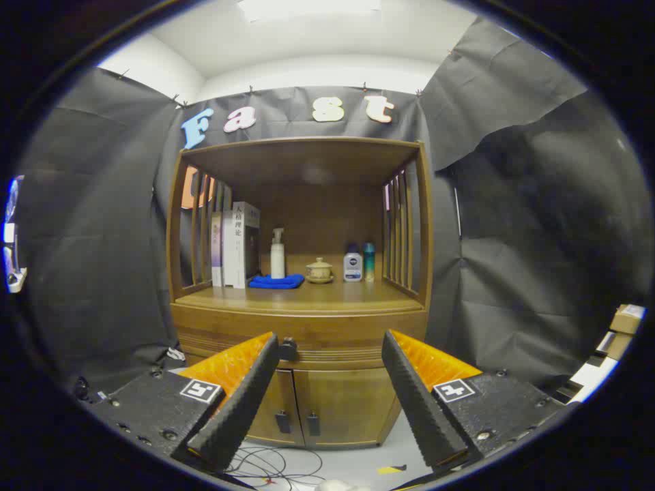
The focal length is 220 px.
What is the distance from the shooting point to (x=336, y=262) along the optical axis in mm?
731

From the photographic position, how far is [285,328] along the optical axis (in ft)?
1.225

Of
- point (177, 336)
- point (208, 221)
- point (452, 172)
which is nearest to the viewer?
point (177, 336)

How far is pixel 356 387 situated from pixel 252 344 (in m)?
0.379

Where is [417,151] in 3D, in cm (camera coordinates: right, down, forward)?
(19.3, -23.3, 40.4)

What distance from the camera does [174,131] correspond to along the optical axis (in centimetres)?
103.8

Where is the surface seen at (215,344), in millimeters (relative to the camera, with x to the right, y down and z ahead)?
(-233, 231, 365)

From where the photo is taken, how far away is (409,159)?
45.0 centimetres

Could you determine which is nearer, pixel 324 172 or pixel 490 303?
pixel 324 172

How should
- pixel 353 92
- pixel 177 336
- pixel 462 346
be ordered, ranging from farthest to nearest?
pixel 353 92 > pixel 462 346 > pixel 177 336

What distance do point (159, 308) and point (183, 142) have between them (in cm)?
120.4

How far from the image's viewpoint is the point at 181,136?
3.436 ft

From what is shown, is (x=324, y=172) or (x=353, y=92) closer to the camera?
(x=324, y=172)

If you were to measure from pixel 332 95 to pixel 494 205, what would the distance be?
125.1 cm

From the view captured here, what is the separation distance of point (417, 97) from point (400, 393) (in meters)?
1.721

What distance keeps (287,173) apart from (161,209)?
905mm

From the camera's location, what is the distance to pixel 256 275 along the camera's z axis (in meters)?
0.675

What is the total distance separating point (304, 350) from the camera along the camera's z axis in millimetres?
371

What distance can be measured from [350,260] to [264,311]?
0.379 metres

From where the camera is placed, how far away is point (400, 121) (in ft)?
3.653

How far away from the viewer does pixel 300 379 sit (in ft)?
1.206

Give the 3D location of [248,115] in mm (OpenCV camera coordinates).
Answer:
(-506, -949, 1088)
